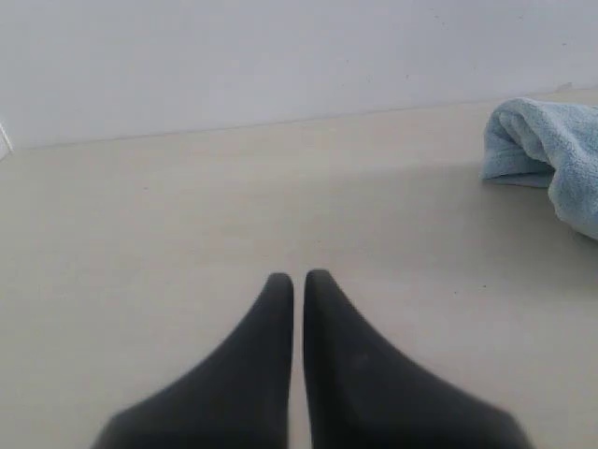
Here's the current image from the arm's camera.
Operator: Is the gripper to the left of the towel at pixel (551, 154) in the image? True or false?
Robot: true
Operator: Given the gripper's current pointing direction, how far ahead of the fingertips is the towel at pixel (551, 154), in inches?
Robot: 10.2 in
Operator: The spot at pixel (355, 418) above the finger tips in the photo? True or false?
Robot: false
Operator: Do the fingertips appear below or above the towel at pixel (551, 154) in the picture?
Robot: below
